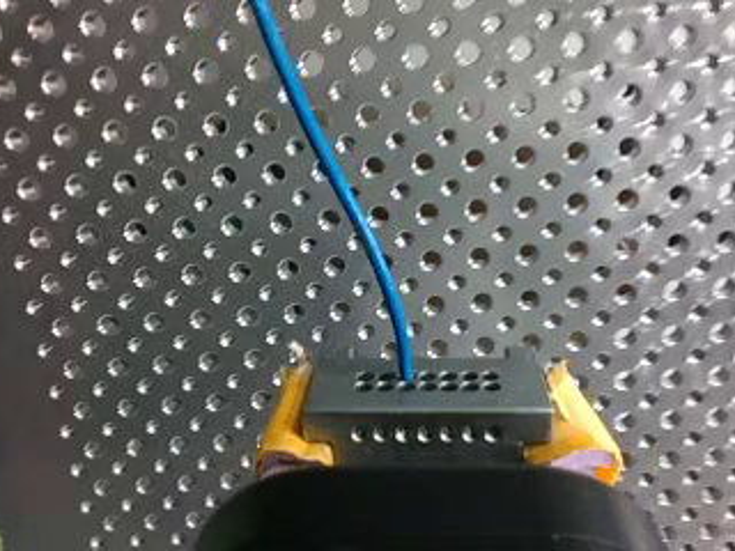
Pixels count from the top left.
> the depth at the spot at pixel (538, 338) (meters)?
about 0.294 meters
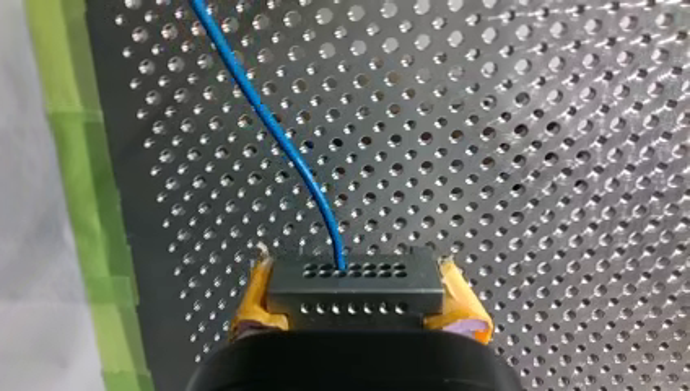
> the depth at the spot at pixel (515, 52) (meters)?
about 0.302 meters
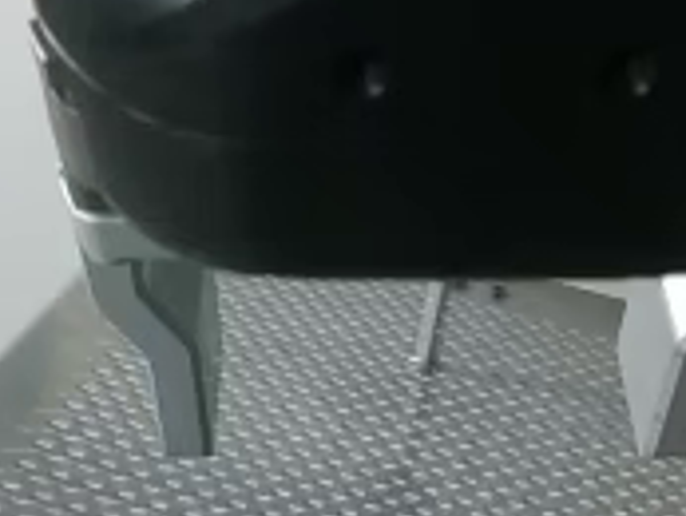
> the depth at the spot at pixel (537, 426) (meters)?
about 0.777 meters
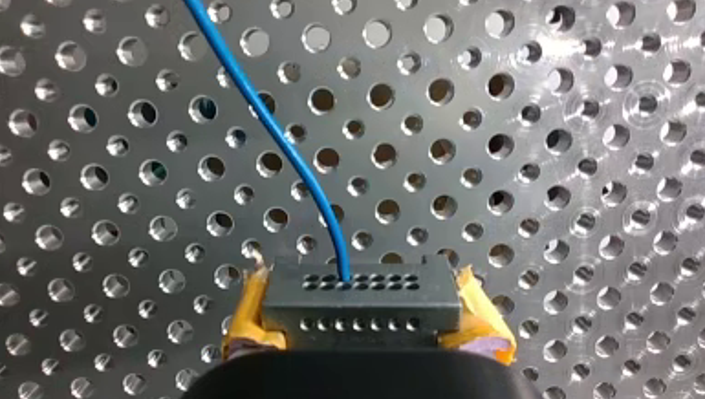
> the depth at the spot at pixel (171, 339) (meters)?
about 0.207 meters
